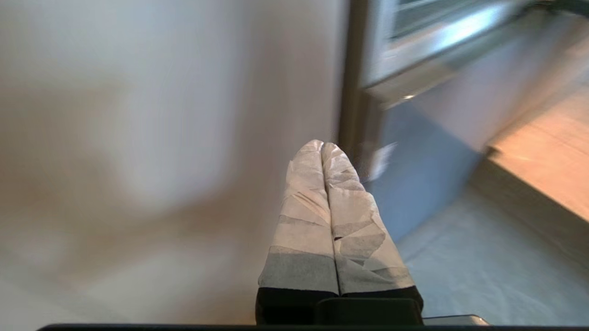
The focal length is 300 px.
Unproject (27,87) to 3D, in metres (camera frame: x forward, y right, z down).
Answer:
(0.260, -0.230, -0.067)

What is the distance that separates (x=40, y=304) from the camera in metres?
0.418

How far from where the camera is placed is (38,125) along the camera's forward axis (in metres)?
0.282

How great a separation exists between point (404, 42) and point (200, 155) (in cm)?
39.5

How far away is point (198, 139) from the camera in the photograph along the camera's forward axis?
40.2 centimetres

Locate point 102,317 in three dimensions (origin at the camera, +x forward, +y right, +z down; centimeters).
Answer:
(51.9, -33.5, 26.4)

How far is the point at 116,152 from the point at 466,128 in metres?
0.783

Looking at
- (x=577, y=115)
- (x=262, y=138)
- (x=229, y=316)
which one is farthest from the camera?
(x=577, y=115)

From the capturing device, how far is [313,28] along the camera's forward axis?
399 mm

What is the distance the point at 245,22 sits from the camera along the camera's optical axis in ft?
1.114

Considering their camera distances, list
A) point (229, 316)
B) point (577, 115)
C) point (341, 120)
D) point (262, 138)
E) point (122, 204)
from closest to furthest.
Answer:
1. point (122, 204)
2. point (262, 138)
3. point (341, 120)
4. point (229, 316)
5. point (577, 115)

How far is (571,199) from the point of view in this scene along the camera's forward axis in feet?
4.148

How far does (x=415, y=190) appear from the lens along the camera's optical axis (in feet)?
2.809

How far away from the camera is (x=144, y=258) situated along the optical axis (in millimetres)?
488

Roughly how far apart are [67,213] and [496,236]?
1346mm

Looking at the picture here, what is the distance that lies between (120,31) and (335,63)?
0.293 m

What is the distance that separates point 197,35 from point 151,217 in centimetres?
26.8

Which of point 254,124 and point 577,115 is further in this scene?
point 577,115

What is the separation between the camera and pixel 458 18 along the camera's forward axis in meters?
0.595

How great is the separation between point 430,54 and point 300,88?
30.1 centimetres

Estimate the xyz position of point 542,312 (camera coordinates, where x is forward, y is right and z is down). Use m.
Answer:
(1.001, 0.815, 0.486)

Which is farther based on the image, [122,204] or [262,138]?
[262,138]

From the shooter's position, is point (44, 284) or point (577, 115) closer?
point (44, 284)
